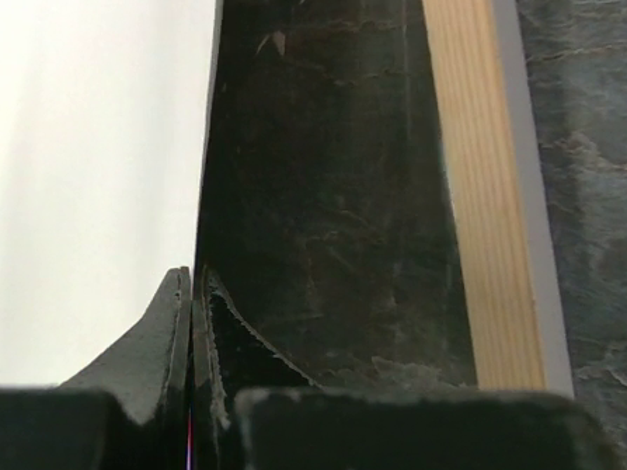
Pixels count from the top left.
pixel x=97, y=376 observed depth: 7.9 centimetres
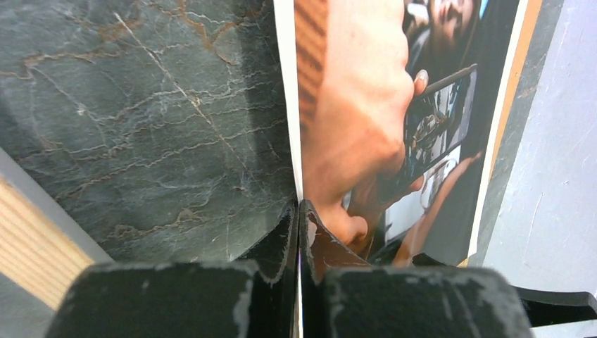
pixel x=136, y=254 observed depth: 11.6 centimetres
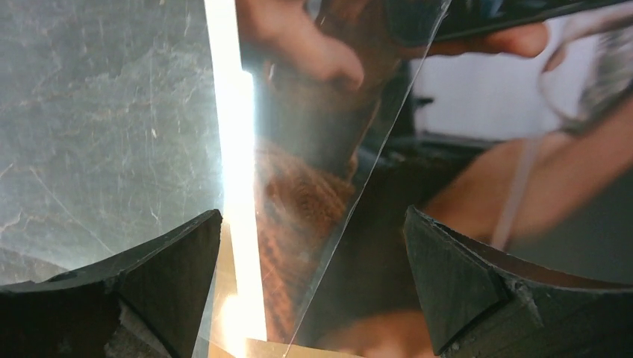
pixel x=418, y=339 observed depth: 17.0 centimetres
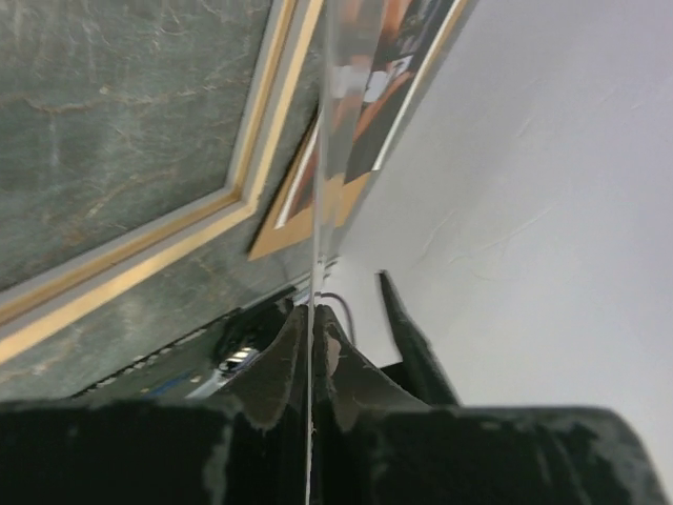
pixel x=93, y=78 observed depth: 18.0 centimetres
